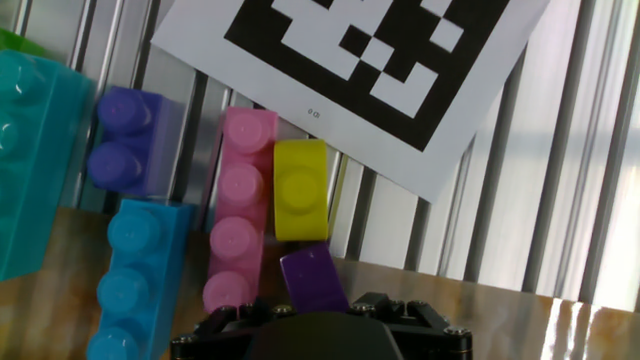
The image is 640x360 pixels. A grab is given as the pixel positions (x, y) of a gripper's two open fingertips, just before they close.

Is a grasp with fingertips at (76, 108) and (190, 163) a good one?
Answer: No

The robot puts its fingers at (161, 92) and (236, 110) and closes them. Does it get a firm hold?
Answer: No

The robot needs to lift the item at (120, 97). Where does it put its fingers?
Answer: [[96, 135], [177, 150]]

